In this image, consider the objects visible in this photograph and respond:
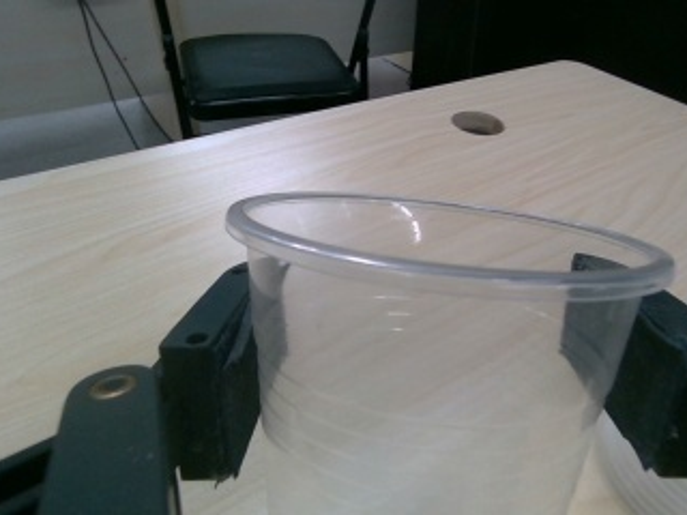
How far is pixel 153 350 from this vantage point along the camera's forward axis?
22.5cm

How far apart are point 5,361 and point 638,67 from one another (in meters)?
1.130

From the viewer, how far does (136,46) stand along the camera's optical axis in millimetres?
1194

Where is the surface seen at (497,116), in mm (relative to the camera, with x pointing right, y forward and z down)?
(146, 432, -133)

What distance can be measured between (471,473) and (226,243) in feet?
0.782

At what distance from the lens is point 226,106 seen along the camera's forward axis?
995 millimetres

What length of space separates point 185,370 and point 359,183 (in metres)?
0.278

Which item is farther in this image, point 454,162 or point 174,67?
point 174,67

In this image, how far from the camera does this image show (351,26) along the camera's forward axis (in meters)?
1.461

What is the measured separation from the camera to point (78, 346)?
0.226m

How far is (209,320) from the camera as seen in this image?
76 mm

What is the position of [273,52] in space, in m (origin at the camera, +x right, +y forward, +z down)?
(-0.169, 1.158, -0.503)

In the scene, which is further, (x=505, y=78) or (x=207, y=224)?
(x=505, y=78)

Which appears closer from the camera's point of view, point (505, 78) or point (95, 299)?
point (95, 299)

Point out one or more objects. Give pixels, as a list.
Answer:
- single clear plastic cup (430, 355)

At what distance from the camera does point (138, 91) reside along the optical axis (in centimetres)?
125.9

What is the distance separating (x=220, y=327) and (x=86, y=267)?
0.742 feet

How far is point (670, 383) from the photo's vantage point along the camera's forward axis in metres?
0.065
